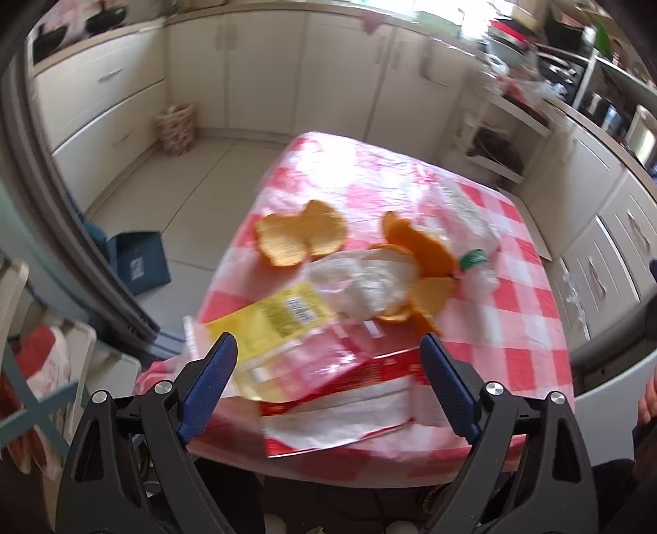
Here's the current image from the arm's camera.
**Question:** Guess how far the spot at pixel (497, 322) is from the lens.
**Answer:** It's roughly 10.2 inches from the lens.

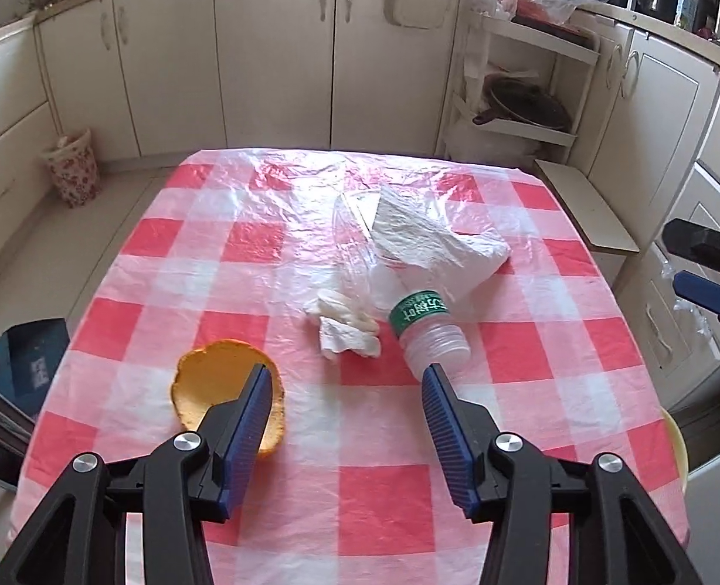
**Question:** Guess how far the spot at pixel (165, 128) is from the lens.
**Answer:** It's roughly 41.4 inches from the lens.

